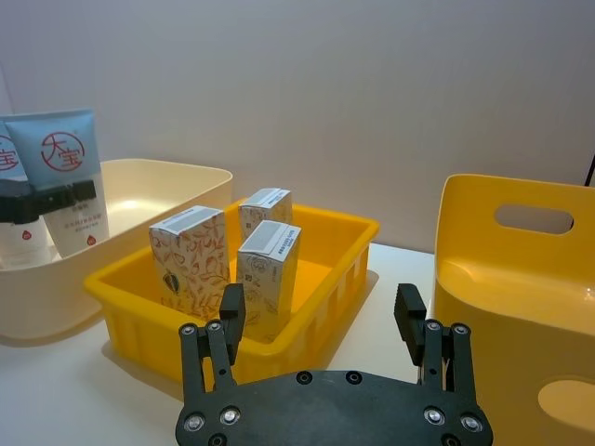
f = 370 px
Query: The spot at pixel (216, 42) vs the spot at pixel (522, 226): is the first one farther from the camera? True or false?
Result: true
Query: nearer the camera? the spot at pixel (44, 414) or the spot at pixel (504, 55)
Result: the spot at pixel (44, 414)
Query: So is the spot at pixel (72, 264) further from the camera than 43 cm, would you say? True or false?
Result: false
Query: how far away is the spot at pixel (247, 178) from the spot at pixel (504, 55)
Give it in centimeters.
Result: approx. 37.1 cm
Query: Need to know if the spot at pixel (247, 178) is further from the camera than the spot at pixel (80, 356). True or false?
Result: true
